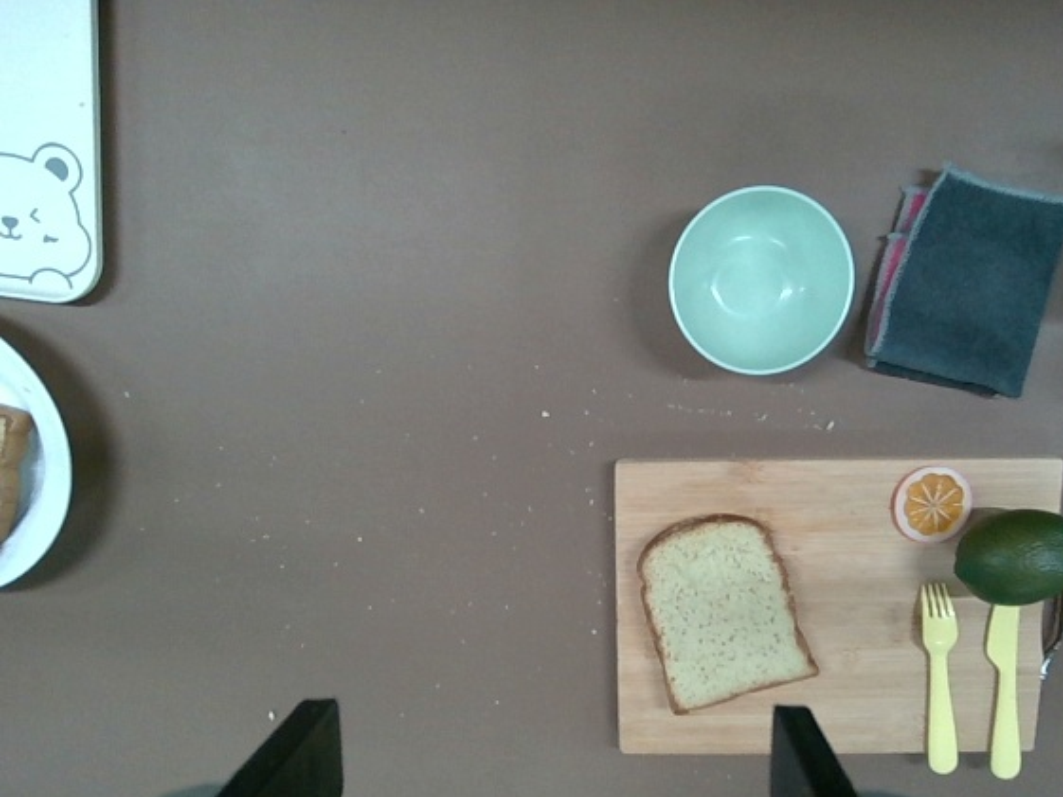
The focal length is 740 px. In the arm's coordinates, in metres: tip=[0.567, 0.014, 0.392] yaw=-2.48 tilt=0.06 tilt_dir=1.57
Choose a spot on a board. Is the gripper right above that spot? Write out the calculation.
Board: at (834, 604)
Spot straight below the gripper: (610, 450)
Error right in the picture ≈ 0.169 m
Error up in the picture ≈ -0.119 m
Picture right, in the arm's axes = (cos(yaw), sin(yaw)) = (cos(-2.48), sin(-2.48)) = (-0.789, -0.614)
Picture up, in the arm's axes = (-sin(yaw), cos(yaw)) = (0.614, -0.789)
Move = error right × picture right + error up × picture up = 0.169 × (-0.789, -0.614) + (-0.119) × (0.614, -0.789) = (-0.206, -0.010) m
Target = tip + move = (0.567, 0.014) + (-0.206, -0.010) = (0.361, 0.004) m
Length of the move = √((-0.206)² + (-0.010)²) = 0.206 m
Lined up (within 0.02 m)? 0.206 ≥ 0.02, so no
